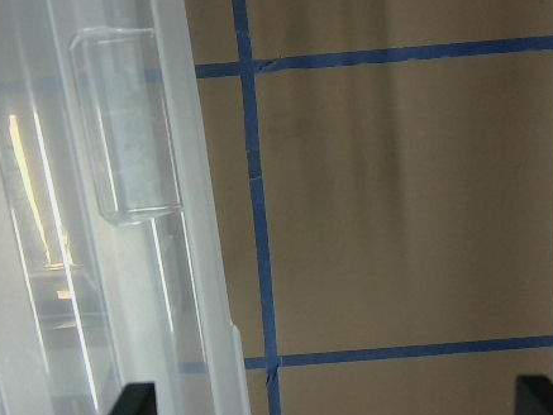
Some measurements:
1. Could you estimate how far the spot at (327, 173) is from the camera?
The camera is 44.8 cm from the spot at (327, 173).
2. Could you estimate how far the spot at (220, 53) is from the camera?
The camera is 42.6 cm from the spot at (220, 53).
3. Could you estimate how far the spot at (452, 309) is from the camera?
The camera is 47.6 cm from the spot at (452, 309).
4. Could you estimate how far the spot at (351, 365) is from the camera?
The camera is 49.1 cm from the spot at (351, 365).
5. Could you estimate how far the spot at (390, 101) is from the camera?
The camera is 43.3 cm from the spot at (390, 101).
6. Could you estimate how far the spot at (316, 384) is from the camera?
The camera is 49.6 cm from the spot at (316, 384).
